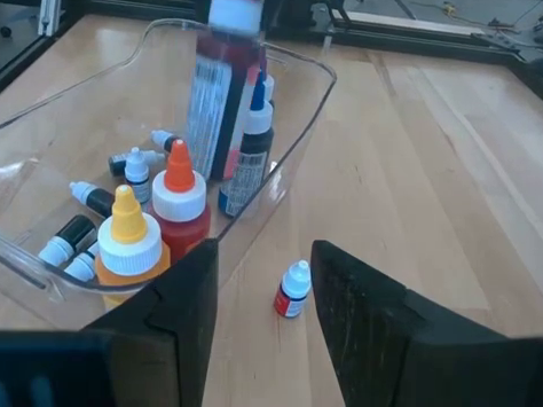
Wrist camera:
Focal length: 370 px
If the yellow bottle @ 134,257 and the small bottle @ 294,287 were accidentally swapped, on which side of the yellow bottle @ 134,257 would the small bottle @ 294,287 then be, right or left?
Left.

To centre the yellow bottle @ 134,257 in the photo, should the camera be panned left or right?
Left.

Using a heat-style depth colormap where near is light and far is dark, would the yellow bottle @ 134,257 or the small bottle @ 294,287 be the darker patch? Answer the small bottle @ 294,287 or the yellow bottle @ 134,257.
The small bottle.

